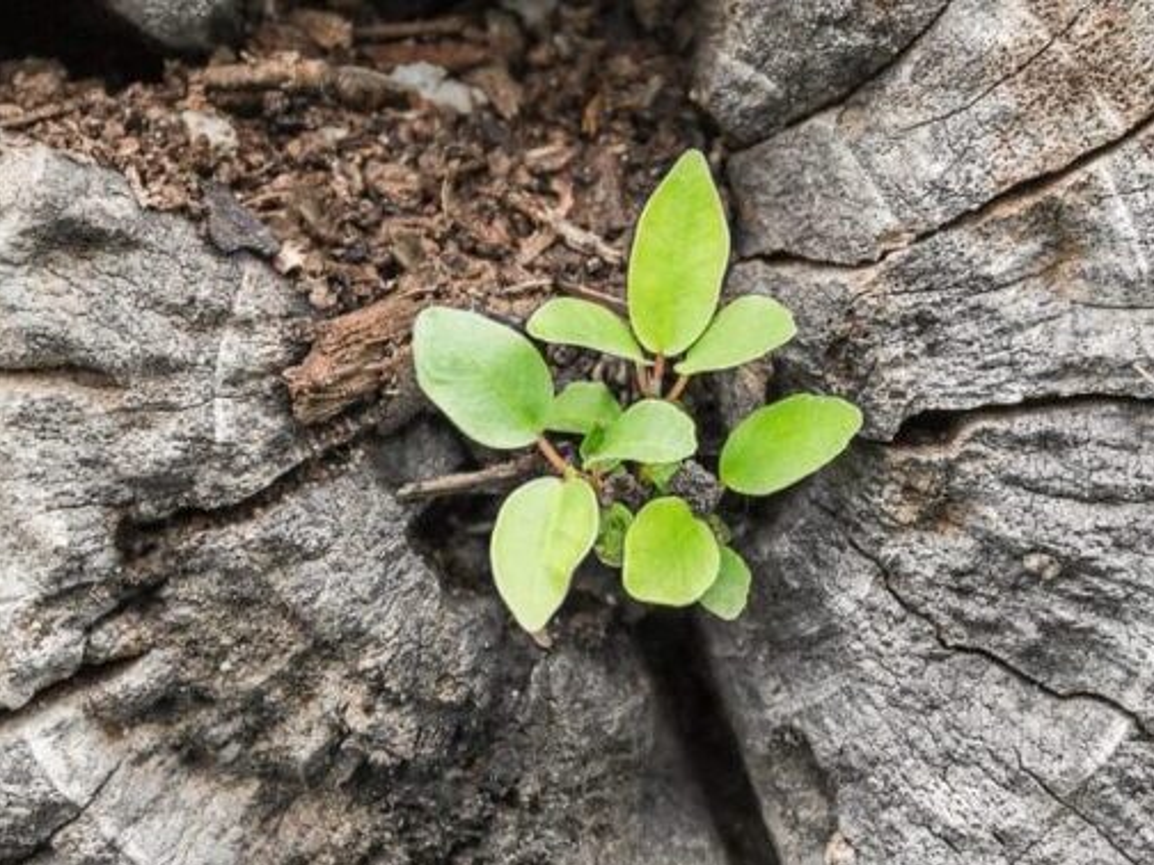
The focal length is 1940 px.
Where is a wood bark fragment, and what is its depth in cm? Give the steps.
Pixel: (307, 81)
Edge pixels: (202, 72), (408, 92)
Size in the image = √((408 − 202)² + (92 − 72)²) = 207 px
Real size ≈ 4.1 cm
Distance = focal length × real size ÷ size in the image = 1940 × 4.1 ÷ 207 = 38.4 cm
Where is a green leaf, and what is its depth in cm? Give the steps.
Pixel: (678, 259)
Edge pixels: (662, 353), (694, 149)
Size in the image = √((694 − 662)² + (353 − 149)²) = 206 px
Real size ≈ 3.8 cm
Distance = focal length × real size ÷ size in the image = 1940 × 3.8 ÷ 206 = 35.8 cm
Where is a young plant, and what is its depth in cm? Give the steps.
Pixel: (630, 426)
Edge pixels: (539, 632), (708, 170)
Size in the image = √((708 − 539)² + (632 − 170)²) = 492 px
Real size ≈ 9.1 cm
Distance = focal length × real size ÷ size in the image = 1940 × 9.1 ÷ 492 = 35.9 cm
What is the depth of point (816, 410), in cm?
35.7
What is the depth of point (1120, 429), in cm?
34.1
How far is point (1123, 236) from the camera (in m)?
0.334
